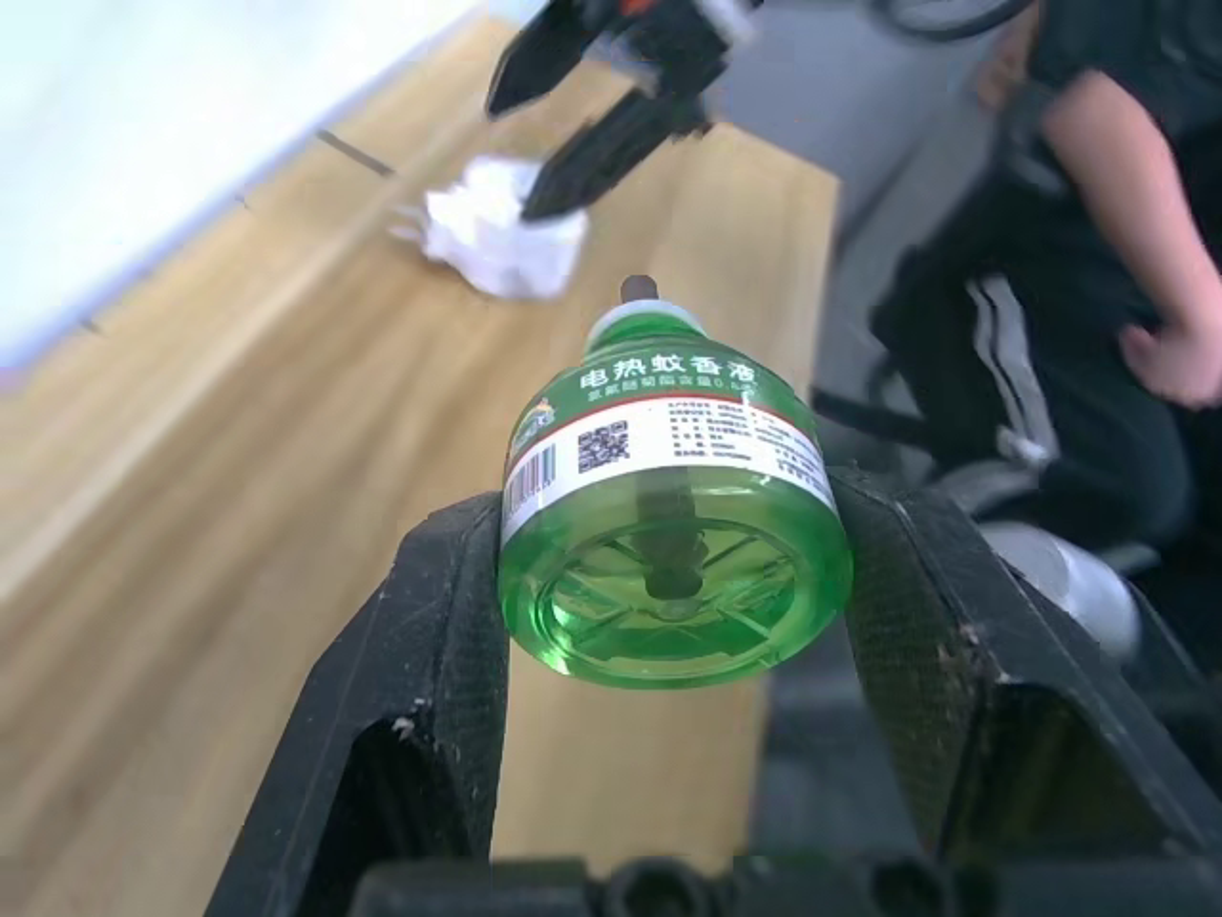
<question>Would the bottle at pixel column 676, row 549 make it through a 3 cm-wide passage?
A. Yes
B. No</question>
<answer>B</answer>
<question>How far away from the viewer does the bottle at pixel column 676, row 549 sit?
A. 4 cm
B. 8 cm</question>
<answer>B</answer>
